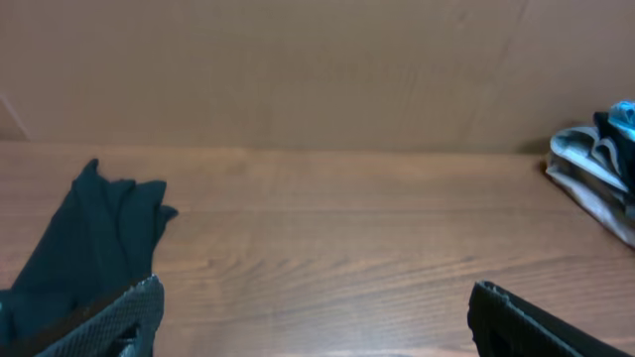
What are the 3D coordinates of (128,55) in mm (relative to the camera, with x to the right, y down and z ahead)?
(-283, -185, 475)

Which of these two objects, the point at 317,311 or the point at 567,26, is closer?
the point at 317,311

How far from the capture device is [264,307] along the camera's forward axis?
37.8cm

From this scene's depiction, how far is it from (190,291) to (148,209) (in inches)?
5.57

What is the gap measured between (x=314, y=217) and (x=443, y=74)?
327 mm

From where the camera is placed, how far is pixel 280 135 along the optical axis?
59.9cm

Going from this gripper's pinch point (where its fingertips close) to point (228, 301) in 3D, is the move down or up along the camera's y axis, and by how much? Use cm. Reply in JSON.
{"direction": "down", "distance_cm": 11.1}

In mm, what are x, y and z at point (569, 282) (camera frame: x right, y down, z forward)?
(348, 143, 444)

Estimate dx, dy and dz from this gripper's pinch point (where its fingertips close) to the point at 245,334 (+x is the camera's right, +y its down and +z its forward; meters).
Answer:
(-0.079, 0.137, 0.257)

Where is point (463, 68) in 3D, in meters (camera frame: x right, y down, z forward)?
(0.246, -0.188, 0.544)

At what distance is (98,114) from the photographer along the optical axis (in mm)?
537

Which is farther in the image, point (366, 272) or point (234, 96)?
point (234, 96)

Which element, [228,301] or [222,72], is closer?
[228,301]

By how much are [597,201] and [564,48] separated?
0.267 metres

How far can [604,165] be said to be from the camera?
1.746 feet

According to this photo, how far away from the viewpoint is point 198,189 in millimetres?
513

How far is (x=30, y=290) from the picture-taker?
0.357 meters

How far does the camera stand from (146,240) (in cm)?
41.9

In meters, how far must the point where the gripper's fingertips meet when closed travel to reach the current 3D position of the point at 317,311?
0.310

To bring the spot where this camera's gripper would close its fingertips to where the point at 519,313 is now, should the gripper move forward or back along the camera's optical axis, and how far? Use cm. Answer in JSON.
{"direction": "back", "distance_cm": 2.2}

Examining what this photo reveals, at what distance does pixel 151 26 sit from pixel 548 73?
65.8cm

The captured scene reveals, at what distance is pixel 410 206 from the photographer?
0.529 meters

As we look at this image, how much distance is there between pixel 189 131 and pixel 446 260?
47.6 cm

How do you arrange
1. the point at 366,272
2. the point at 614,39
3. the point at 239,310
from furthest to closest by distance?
the point at 614,39, the point at 366,272, the point at 239,310

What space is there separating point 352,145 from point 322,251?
25.7 cm

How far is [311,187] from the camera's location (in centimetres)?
54.1

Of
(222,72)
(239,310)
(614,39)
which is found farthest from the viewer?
(614,39)
